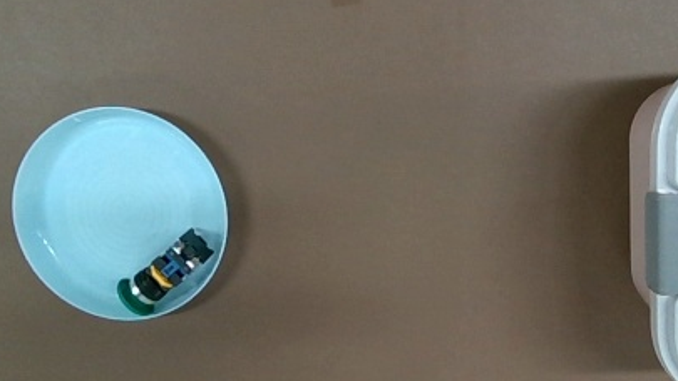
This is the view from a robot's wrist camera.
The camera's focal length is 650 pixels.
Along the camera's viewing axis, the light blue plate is 0.56 m out.
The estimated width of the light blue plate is 0.19 m.
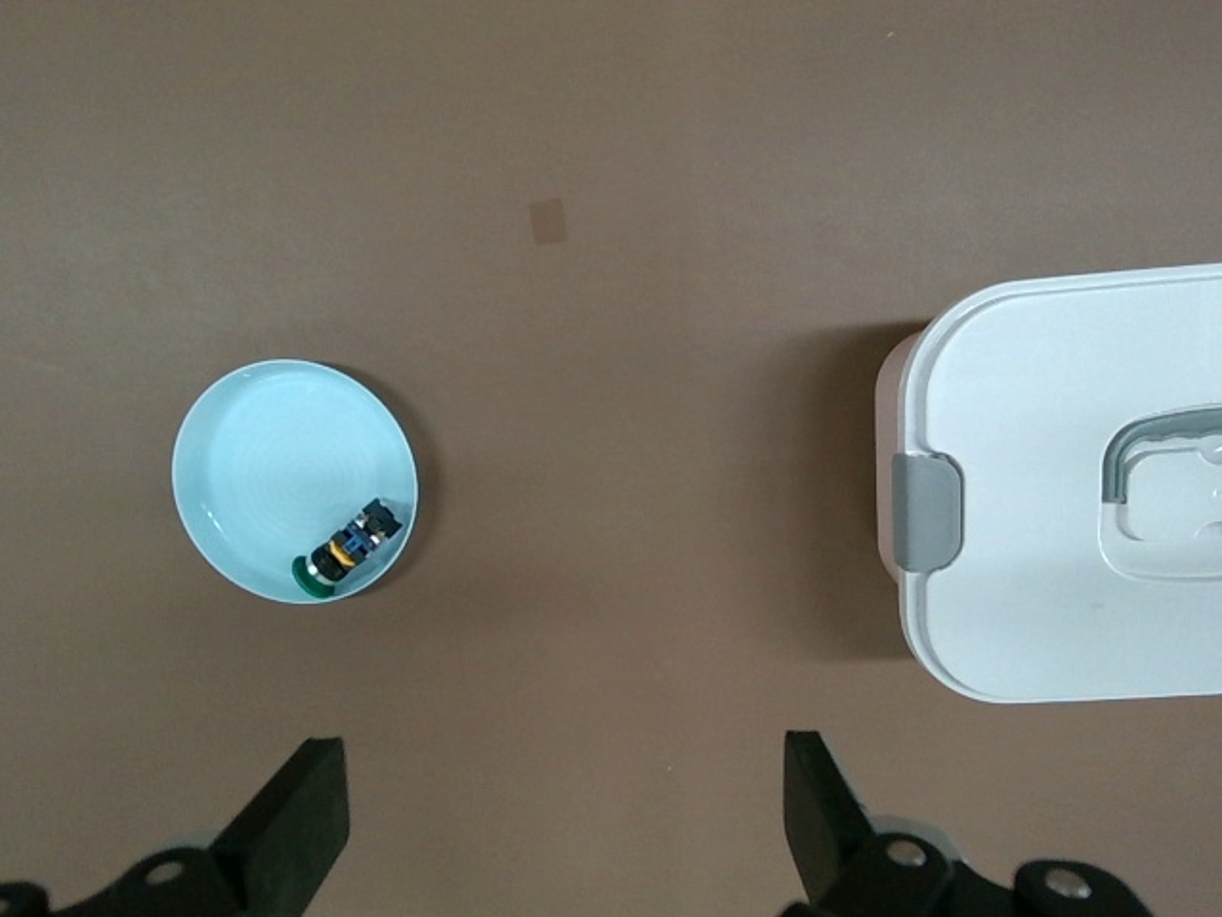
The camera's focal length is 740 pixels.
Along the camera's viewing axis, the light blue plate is 0.56 m out.
